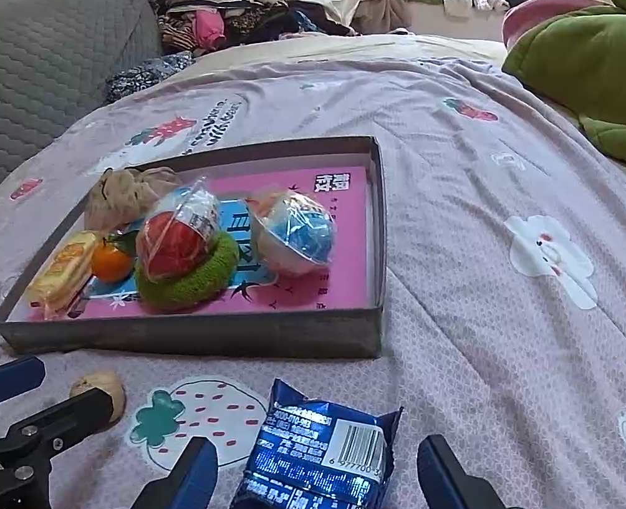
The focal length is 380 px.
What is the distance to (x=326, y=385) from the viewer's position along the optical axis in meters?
0.181

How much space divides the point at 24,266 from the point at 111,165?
0.705ft

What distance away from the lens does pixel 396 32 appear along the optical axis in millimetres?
1993

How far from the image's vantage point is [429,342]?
0.192 metres

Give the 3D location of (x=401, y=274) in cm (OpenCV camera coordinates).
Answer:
(5.6, 1.2, 24.0)

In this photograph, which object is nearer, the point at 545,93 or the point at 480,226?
the point at 480,226

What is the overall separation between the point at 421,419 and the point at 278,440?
66 mm

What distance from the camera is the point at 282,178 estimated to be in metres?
0.359

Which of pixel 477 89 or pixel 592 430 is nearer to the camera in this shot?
pixel 592 430

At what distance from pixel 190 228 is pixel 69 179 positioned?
0.412m

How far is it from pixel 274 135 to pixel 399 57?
645 millimetres

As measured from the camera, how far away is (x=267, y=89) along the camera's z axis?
0.634 metres

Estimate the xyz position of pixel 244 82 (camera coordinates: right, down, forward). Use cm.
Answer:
(-13.9, -36.3, 72.9)

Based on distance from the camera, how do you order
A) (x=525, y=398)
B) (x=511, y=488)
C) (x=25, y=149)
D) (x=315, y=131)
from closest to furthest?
(x=511, y=488) < (x=525, y=398) < (x=315, y=131) < (x=25, y=149)

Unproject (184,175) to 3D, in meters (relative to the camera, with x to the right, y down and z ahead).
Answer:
(-0.134, -0.088, 0.388)

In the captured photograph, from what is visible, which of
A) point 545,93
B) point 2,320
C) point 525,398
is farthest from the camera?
point 545,93

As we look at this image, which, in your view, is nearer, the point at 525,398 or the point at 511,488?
the point at 511,488

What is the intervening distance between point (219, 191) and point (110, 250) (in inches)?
5.01

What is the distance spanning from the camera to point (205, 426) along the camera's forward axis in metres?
0.166

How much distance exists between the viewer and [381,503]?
0.120 m

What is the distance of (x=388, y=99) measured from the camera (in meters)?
0.518

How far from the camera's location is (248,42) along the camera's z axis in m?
1.613

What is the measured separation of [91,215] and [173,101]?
459 mm
